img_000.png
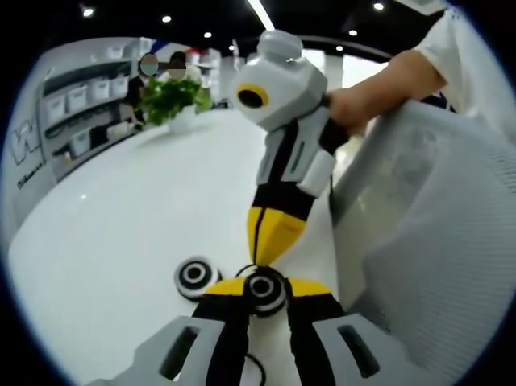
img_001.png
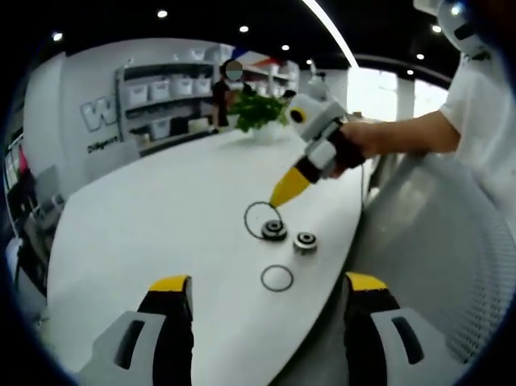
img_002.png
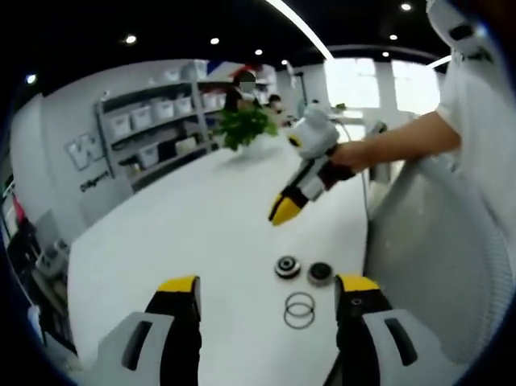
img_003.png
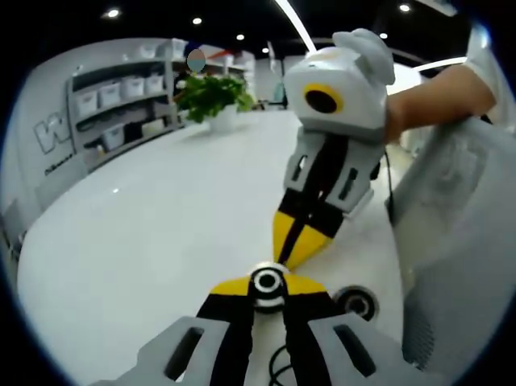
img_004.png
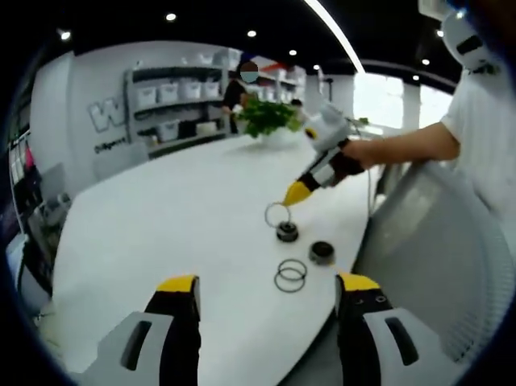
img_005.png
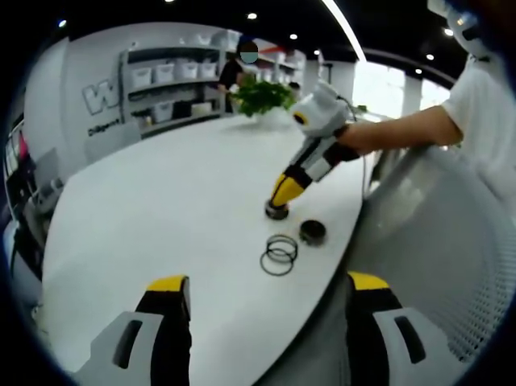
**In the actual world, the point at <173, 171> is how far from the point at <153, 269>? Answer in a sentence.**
The 3D distance between the point at <173, 171> and the point at <153, 269> comes to 13.1 inches.

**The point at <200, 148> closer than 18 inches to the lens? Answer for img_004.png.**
No

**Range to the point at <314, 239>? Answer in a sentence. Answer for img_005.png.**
From the look of it, the point at <314, 239> is 9.3 inches from the camera.

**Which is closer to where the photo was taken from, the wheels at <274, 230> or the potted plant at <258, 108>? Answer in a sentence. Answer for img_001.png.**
Between the wheels at <274, 230> and the potted plant at <258, 108>, the one more in the foreground is the wheels.

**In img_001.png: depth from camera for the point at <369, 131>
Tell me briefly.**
The depth at the point at <369, 131> is 8.5 inches.

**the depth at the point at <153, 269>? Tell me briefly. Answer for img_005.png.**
The point at <153, 269> is at a depth of 7.6 inches.

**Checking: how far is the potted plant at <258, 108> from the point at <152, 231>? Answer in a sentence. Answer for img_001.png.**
The real-world distance between the potted plant at <258, 108> and the point at <152, 231> is approximately 30.5 inches.

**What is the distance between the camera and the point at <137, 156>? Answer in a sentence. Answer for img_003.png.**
The camera is separated from the point at <137, 156> by 24.1 inches.

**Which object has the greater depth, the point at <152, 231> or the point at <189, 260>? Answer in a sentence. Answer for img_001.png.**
Of the point at <152, 231> and the point at <189, 260>, the more remote from the camera is the point at <152, 231>.

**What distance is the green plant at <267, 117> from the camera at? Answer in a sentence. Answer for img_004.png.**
The green plant at <267, 117> has a depth from the camera of 33.6 inches.

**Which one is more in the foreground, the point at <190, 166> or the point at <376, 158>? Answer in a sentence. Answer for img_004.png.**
Weighing the point at <190, 166> against the point at <376, 158> for camera distance, the nearer is the point at <376, 158>.

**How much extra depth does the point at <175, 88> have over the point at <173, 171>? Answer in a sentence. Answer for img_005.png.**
Relative to the point at <173, 171>, the point at <175, 88> is further back by 62.7 inches.

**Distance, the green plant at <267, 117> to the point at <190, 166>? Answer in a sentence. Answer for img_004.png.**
Measured in 3D, the distance from the green plant at <267, 117> to the point at <190, 166> is 18.6 inches.

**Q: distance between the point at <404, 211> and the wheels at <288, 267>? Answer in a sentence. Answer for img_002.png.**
A string stretched from the point at <404, 211> to the wheels at <288, 267> would measure 9.3 inches.

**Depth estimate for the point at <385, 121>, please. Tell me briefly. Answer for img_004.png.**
The point at <385, 121> is at a depth of 138.9 inches.

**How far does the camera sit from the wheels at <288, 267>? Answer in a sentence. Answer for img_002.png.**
Looking through the camera, the wheels at <288, 267> are about 10.6 inches away.

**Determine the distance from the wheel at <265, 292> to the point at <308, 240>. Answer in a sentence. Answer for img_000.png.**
The straight-line distance between the wheel at <265, 292> and the point at <308, 240> is 3.5 inches.

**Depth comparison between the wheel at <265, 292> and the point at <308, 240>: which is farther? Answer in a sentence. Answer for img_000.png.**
Comparing the wheel at <265, 292> with the point at <308, 240>, the object at greater depth is the point at <308, 240>.

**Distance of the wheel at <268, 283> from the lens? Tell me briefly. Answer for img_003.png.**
The depth of the wheel at <268, 283> is 4.8 inches.

